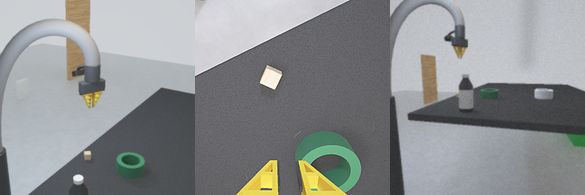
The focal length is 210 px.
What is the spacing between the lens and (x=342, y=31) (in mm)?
339

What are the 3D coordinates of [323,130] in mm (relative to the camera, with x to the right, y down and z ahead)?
(57, 63, 397)

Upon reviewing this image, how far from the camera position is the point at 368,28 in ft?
1.12

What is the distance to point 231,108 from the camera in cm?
36.7

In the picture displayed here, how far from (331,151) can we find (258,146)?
140 millimetres

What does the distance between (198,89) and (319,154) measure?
0.789 feet

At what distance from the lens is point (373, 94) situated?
0.38 m

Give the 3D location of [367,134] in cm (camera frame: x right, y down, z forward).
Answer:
(14.1, 7.1, 40.6)

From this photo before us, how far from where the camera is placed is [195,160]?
397 mm

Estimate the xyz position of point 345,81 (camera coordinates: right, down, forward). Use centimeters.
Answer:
(9.2, -2.7, 36.8)

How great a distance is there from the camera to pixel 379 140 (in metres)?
0.41

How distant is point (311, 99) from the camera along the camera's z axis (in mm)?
374

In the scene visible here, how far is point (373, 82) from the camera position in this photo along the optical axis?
1.222ft

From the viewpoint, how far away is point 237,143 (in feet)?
1.28
